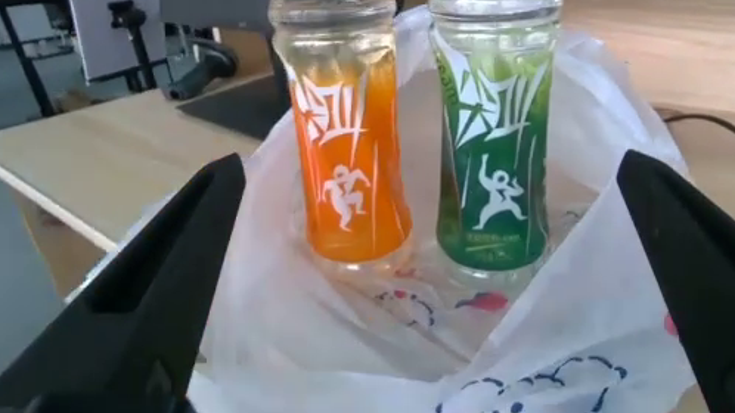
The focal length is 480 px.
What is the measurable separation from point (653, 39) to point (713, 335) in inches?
21.22

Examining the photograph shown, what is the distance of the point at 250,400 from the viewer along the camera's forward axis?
7.40 inches

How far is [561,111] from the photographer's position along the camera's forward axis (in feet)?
0.996

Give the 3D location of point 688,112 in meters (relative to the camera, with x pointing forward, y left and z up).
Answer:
(0.496, -0.346, 0.101)

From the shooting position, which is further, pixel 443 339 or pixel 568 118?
pixel 568 118

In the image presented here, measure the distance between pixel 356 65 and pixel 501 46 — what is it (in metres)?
0.072

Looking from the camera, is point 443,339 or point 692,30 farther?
point 692,30

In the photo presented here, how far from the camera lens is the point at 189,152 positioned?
0.550m

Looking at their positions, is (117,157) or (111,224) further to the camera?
(117,157)

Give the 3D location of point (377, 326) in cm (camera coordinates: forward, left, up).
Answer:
(26.6, -0.6, -6.5)

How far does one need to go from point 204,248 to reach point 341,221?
190 millimetres

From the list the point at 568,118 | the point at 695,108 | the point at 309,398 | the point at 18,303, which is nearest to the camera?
the point at 309,398

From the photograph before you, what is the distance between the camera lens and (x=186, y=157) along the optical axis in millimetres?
539

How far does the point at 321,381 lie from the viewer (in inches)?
8.22

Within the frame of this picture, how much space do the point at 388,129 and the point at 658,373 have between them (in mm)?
177

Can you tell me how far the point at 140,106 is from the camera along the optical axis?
2.370 feet

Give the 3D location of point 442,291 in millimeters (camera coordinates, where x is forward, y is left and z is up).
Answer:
(290, -45, -51)

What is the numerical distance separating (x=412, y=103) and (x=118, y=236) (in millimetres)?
262

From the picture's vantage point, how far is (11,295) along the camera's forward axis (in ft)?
6.141

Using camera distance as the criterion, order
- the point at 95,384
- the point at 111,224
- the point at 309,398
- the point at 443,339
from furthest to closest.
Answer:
1. the point at 111,224
2. the point at 443,339
3. the point at 309,398
4. the point at 95,384

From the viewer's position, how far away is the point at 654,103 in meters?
0.535

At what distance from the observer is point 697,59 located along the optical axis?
0.490 metres

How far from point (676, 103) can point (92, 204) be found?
616mm
